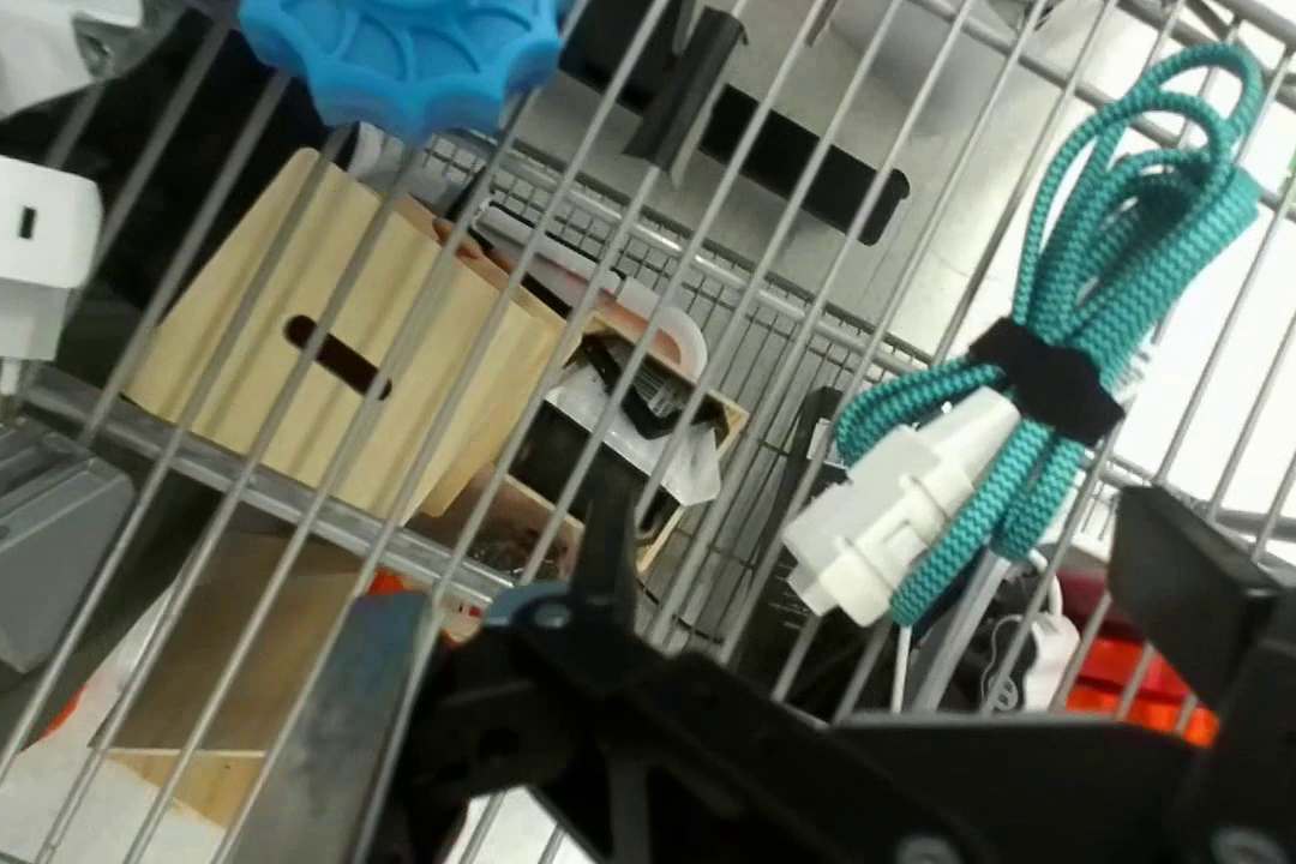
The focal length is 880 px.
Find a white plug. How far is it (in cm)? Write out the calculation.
Location: (871, 523)
Edge pixels: (804, 601), (1007, 398)
Apparent size = √((1007 − 804)² + (601 − 398)²) = 287 px
True size ≈ 7.6 cm
Distance = focal length × true size ÷ apparent size = 880 × 7.6 ÷ 287 = 23.3 cm
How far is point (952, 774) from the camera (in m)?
0.090
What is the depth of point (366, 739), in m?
0.093
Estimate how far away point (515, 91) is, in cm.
23.1
